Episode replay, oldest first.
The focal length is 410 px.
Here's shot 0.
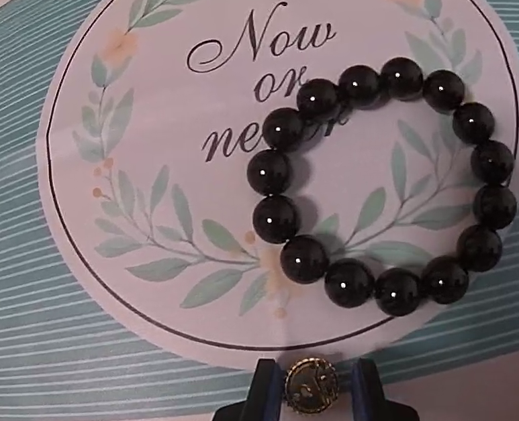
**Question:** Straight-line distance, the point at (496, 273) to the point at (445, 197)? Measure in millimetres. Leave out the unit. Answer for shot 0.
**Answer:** 32

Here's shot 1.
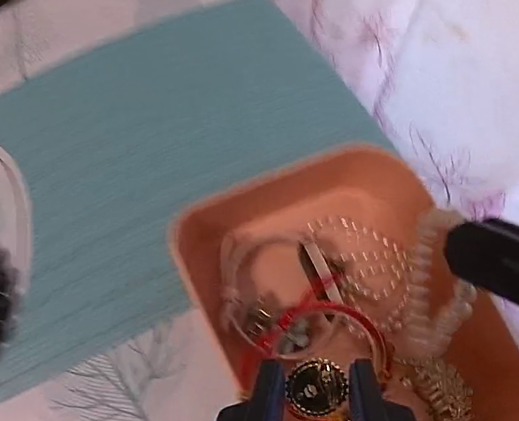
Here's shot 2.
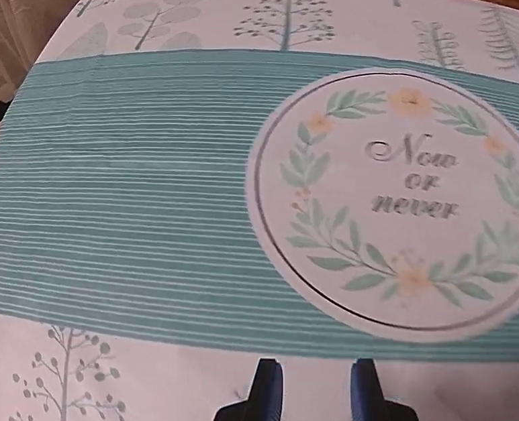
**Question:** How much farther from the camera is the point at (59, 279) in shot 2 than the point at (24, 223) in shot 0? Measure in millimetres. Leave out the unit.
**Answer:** 72

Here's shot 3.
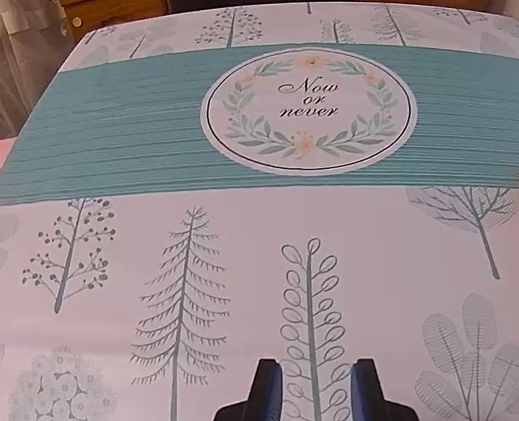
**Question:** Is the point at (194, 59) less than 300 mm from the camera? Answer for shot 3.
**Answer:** no

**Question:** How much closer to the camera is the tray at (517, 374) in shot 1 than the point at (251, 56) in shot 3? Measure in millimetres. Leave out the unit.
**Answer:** 287

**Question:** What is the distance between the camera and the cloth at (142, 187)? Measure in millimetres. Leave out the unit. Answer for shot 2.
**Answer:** 256

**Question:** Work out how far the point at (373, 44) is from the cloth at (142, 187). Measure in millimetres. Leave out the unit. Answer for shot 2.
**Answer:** 214

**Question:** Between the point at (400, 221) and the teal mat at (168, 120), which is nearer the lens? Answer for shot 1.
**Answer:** point at (400, 221)

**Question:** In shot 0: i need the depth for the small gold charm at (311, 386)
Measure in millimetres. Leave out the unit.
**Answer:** 121

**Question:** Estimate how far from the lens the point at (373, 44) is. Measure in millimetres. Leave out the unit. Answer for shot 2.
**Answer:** 313

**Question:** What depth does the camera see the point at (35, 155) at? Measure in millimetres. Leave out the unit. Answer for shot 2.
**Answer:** 283

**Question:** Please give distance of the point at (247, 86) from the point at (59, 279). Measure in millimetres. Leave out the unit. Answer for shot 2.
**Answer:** 184

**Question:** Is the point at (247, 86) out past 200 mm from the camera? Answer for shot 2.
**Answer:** yes

